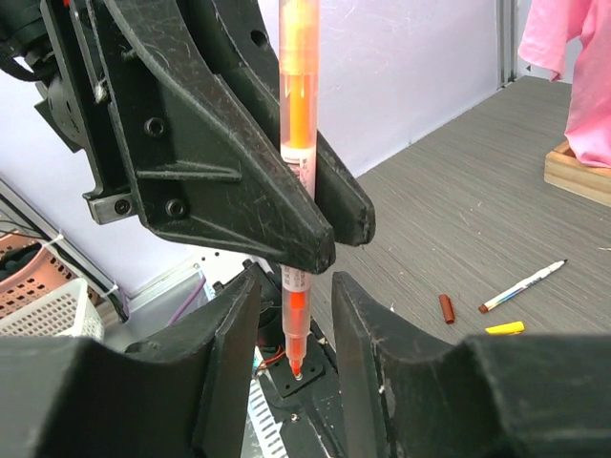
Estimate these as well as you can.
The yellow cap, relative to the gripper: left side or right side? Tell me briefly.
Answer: Right for the yellow cap.
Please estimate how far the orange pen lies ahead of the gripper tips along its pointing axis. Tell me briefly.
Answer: Still 0.4 in.
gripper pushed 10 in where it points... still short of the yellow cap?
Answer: No.
